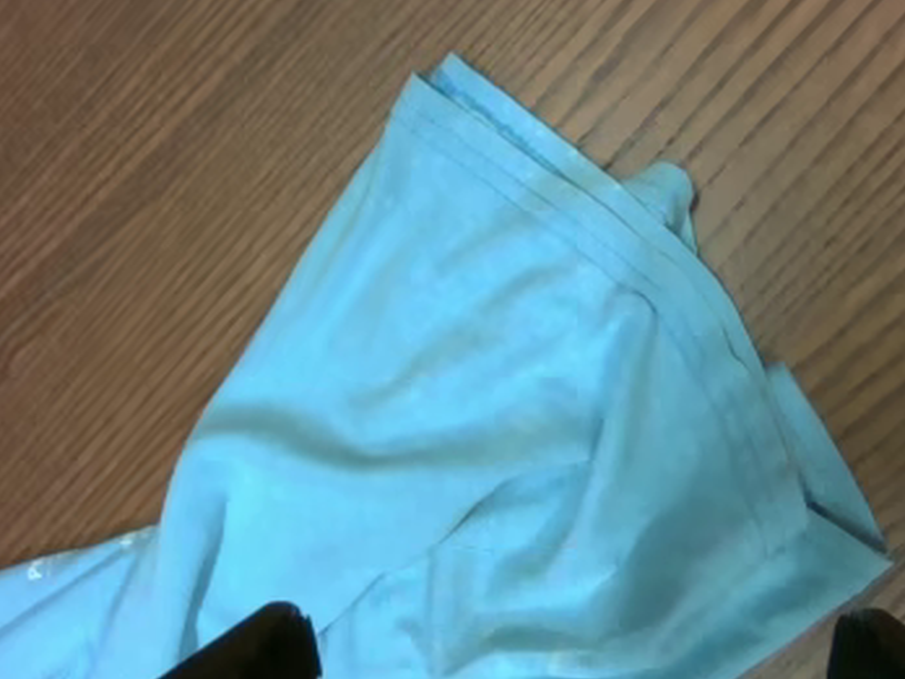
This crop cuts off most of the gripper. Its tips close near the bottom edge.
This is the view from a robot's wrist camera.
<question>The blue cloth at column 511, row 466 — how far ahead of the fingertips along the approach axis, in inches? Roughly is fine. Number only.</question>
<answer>7</answer>
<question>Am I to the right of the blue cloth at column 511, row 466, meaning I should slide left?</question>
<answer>yes</answer>
